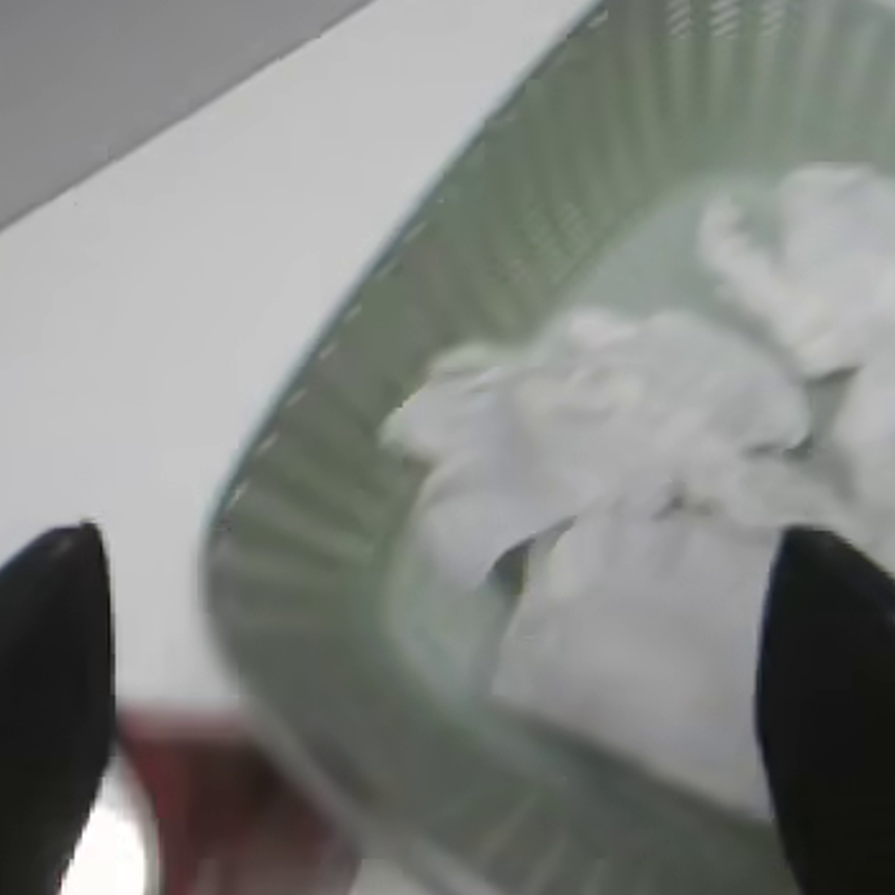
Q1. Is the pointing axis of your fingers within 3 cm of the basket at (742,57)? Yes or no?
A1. No

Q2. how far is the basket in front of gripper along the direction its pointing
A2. Roughly 19.6 cm.

